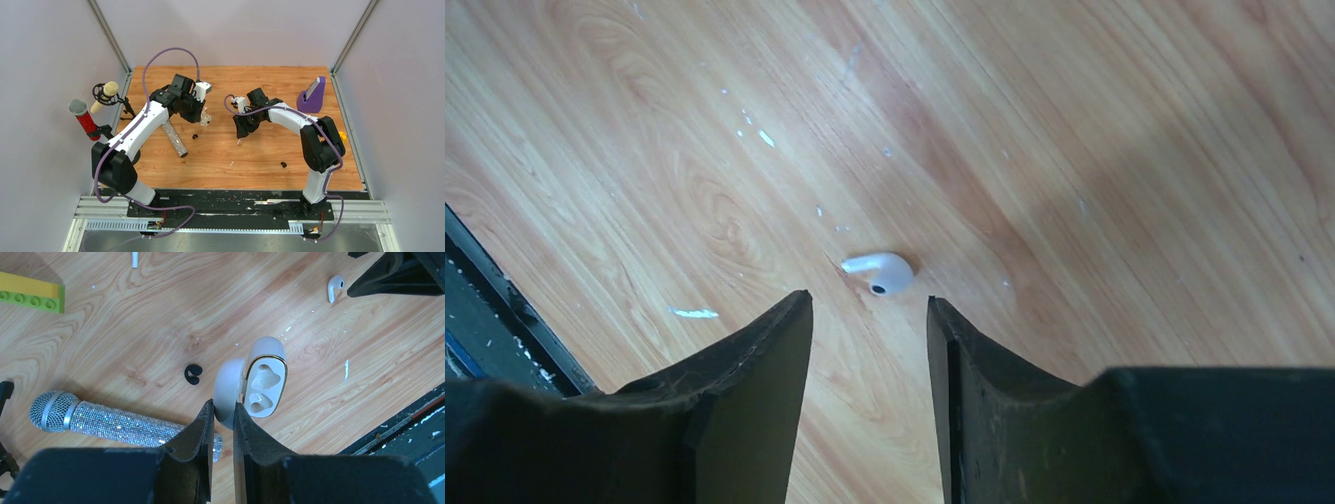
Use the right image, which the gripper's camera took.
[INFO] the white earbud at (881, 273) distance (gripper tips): 43 mm.
